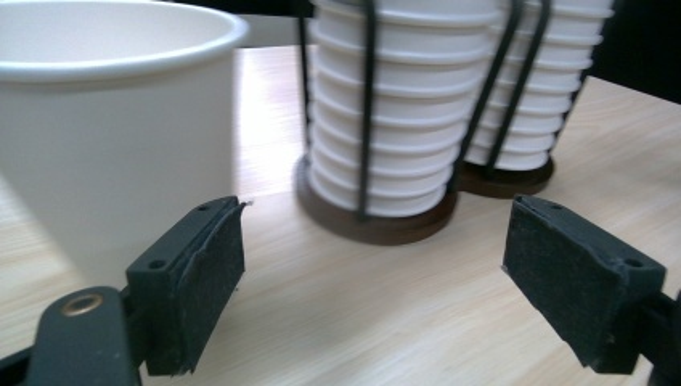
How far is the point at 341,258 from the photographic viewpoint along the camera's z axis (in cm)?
18.5

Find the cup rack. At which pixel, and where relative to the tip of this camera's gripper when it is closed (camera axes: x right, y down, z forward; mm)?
(378, 221), offset (11, 8, 80)

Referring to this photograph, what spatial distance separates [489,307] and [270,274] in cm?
10.7

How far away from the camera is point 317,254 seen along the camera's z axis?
0.608 feet

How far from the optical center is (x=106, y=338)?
53mm

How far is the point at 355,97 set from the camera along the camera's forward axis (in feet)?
0.522

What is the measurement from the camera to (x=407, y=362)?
0.142 m

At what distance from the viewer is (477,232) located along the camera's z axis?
0.694 ft

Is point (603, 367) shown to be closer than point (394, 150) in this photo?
Yes

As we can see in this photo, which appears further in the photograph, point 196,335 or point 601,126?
point 601,126

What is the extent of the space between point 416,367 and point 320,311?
0.047 metres

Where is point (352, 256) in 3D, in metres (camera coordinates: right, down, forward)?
(0.006, 0.034, 0.187)

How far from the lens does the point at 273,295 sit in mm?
163

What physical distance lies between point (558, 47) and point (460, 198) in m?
0.104

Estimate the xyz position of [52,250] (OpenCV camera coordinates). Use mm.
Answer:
(-144, 28, 173)

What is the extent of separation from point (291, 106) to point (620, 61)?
1049mm

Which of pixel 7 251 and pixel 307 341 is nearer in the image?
pixel 307 341

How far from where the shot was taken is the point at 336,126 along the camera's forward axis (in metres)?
0.175
